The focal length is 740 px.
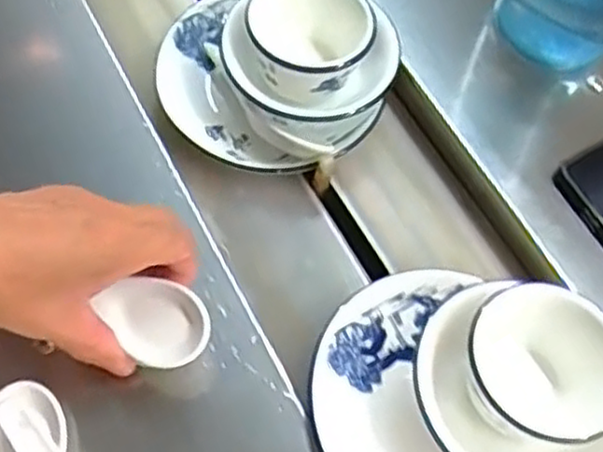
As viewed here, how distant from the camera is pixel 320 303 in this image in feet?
1.44

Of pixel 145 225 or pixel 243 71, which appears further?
pixel 243 71

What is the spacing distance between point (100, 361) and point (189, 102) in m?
0.20

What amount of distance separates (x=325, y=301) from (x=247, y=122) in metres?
0.13

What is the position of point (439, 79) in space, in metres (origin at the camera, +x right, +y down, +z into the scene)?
(0.104, -0.110, 0.559)

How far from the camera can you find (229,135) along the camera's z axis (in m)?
0.48

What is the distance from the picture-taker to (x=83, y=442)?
0.40 meters

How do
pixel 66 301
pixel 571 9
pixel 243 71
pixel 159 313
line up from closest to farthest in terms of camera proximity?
1. pixel 66 301
2. pixel 159 313
3. pixel 243 71
4. pixel 571 9

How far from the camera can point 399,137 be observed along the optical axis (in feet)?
1.60

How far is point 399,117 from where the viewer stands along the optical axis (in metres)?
0.48

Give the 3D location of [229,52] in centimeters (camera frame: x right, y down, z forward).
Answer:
(-4.5, -10.8, 45.9)

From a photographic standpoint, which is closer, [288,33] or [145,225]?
[145,225]

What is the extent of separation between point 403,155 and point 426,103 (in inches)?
1.47

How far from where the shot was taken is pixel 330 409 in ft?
1.29

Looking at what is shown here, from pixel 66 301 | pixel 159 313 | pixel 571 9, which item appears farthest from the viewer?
pixel 571 9

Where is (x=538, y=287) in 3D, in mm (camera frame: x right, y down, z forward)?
(120, 31, 379)

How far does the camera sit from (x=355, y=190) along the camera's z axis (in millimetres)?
496

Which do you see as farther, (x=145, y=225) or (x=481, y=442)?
(x=481, y=442)

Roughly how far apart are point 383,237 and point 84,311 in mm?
223

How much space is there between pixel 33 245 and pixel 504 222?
1.000 ft

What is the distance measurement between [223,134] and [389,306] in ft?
0.51

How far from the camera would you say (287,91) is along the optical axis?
47.2cm

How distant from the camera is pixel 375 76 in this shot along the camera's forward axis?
46.1 cm
